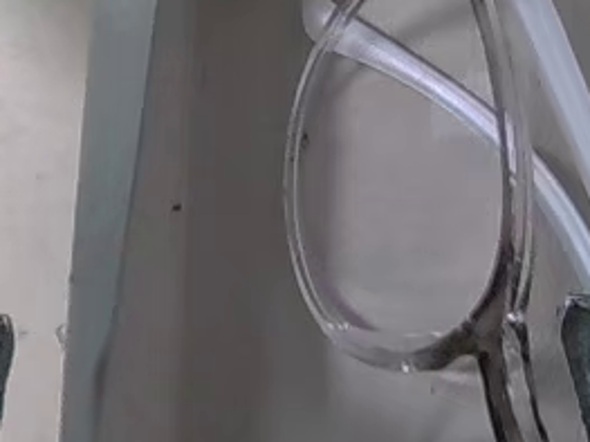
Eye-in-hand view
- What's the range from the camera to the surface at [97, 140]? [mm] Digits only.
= 116
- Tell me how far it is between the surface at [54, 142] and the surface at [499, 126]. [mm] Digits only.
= 81
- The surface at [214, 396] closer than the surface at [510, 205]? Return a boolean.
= false
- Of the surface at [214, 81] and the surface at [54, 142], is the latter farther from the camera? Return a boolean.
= true
